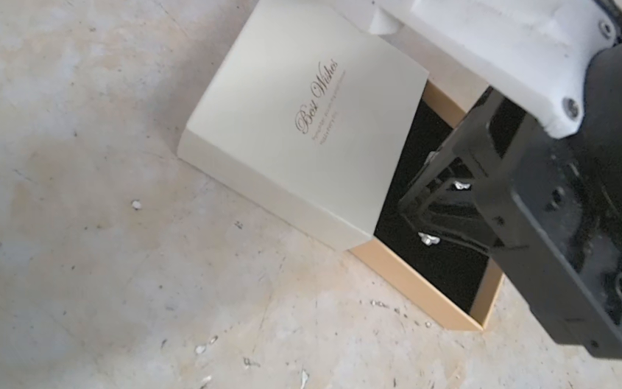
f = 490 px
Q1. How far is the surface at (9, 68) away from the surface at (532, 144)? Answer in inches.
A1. 8.3 in

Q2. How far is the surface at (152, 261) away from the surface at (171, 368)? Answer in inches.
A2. 1.6 in

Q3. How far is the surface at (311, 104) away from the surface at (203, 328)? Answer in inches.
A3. 3.9 in

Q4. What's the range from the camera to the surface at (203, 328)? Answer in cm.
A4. 21.9 cm

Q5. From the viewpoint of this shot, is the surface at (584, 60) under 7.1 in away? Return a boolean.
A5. True

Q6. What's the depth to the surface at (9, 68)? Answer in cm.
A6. 21.3 cm

